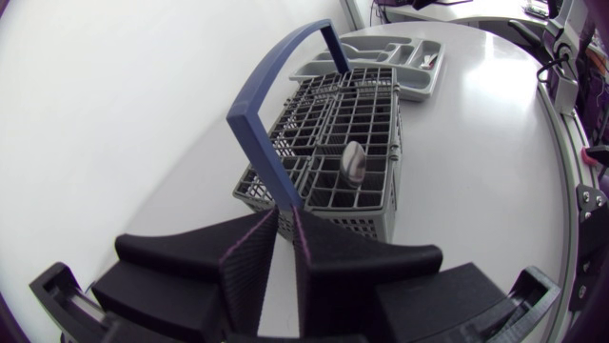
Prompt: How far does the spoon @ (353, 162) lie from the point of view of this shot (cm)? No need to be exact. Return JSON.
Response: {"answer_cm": 15}

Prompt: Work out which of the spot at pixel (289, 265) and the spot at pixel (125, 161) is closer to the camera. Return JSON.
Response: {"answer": "spot at pixel (289, 265)"}

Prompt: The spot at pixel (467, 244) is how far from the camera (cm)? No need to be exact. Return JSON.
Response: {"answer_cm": 17}

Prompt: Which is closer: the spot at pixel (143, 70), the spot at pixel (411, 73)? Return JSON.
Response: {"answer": "spot at pixel (411, 73)"}

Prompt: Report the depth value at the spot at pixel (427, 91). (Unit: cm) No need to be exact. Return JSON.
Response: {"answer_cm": 32}

